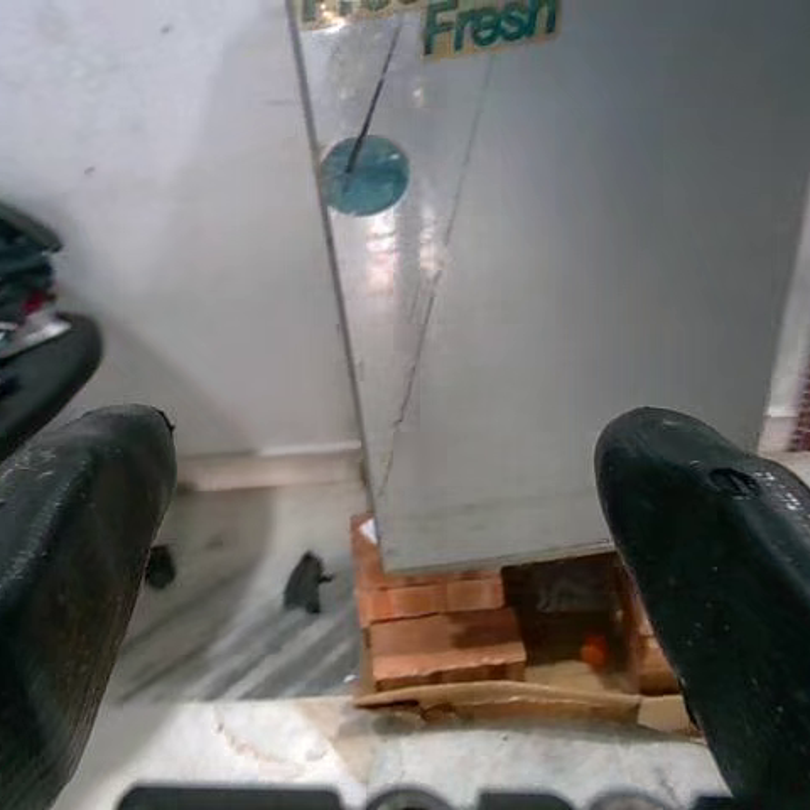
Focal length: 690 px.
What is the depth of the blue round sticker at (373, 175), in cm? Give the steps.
True size ≈ 7.5 cm
Edges: (323, 175), (409, 175)
Apparent size = 409 - 323 = 86 px
Distance from the camera = focal length · true size / apparent size = 690 · 7.5 / 86 = 60.2 cm
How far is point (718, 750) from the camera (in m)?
0.07
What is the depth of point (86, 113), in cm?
104.0
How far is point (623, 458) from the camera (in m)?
0.09
